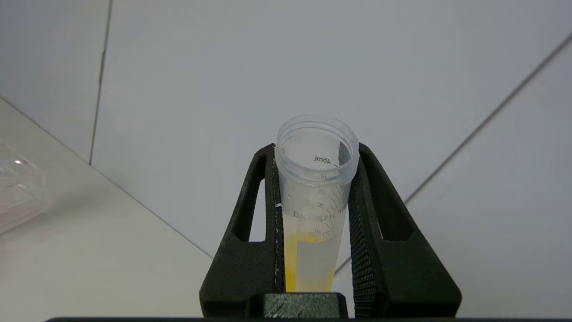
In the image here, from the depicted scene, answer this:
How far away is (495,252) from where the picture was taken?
0.933 feet

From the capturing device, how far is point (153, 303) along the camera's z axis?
35.6 cm

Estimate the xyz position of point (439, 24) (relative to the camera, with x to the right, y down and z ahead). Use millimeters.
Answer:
(120, -111, 229)

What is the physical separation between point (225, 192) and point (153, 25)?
0.210 m

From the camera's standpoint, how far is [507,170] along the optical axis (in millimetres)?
253

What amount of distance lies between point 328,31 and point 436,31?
0.089 m

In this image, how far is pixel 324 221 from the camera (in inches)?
6.27

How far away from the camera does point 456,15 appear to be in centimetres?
22.3

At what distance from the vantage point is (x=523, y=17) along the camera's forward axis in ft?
0.689

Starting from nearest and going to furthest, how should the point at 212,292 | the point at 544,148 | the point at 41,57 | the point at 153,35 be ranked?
1. the point at 212,292
2. the point at 544,148
3. the point at 153,35
4. the point at 41,57

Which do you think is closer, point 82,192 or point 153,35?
point 153,35

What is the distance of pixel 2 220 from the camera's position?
0.336 m

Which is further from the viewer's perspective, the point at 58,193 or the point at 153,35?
the point at 58,193

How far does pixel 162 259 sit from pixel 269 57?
0.309m

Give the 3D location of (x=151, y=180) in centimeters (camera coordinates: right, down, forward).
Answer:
(-19.9, 2.2, 42.2)

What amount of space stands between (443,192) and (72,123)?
510mm

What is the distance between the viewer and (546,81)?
220 mm

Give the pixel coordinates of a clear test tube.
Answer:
(313, 215)
